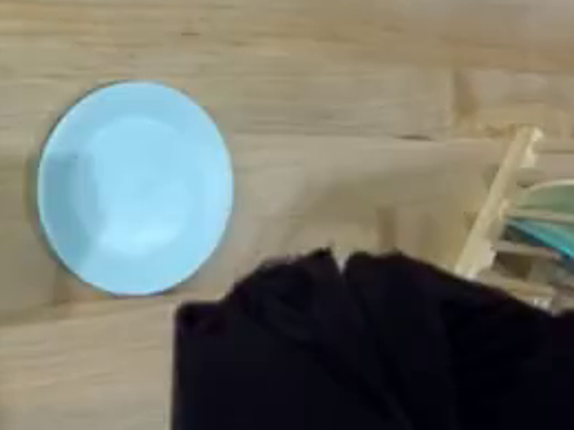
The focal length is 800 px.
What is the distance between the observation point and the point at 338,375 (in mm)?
152

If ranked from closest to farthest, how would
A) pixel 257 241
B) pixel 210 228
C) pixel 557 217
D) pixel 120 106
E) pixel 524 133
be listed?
pixel 120 106 → pixel 210 228 → pixel 257 241 → pixel 557 217 → pixel 524 133

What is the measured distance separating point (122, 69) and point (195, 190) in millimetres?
78

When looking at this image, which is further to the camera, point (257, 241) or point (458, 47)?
point (458, 47)

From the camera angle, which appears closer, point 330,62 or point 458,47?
point 330,62

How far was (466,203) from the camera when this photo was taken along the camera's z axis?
0.576 m

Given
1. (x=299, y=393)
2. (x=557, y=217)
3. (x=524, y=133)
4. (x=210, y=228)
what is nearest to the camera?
(x=299, y=393)

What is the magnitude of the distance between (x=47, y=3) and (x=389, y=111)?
0.233 metres

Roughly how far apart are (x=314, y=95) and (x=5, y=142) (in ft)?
0.633

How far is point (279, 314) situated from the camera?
0.551 ft

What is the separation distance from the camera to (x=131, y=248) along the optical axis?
428 millimetres

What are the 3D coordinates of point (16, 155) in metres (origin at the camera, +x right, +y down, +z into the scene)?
(-0.137, -0.030, 0.393)

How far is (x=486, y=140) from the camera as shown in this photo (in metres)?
0.581

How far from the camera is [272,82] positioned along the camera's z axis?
478mm

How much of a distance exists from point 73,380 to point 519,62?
0.378 metres

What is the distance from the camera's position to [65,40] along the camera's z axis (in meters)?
0.403

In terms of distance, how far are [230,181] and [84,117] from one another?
0.094 m

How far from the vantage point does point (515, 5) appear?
23.07 inches

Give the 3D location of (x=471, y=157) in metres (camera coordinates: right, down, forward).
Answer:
(0.123, -0.039, 0.574)

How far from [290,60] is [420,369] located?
34.7 cm

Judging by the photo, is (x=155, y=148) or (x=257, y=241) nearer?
(x=155, y=148)

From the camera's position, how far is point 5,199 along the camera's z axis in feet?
1.283

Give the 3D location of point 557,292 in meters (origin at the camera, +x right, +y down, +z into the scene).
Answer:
(0.186, 0.054, 0.602)
